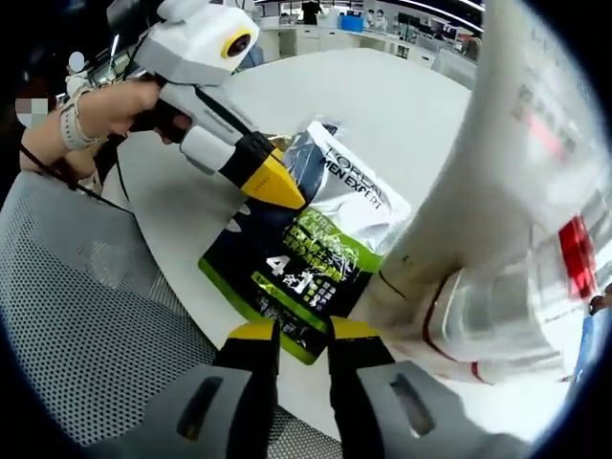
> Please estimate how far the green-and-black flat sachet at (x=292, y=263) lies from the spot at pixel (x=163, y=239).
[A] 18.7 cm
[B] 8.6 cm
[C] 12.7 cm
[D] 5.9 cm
[C] 12.7 cm
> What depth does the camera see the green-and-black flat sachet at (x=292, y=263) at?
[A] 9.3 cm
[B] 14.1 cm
[B] 14.1 cm
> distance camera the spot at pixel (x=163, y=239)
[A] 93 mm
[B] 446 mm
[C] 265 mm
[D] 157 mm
[D] 157 mm
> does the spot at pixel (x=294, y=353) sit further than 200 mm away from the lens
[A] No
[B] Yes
[A] No
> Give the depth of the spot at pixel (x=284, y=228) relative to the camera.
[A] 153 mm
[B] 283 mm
[A] 153 mm
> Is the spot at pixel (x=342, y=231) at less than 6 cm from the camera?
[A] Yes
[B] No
[B] No
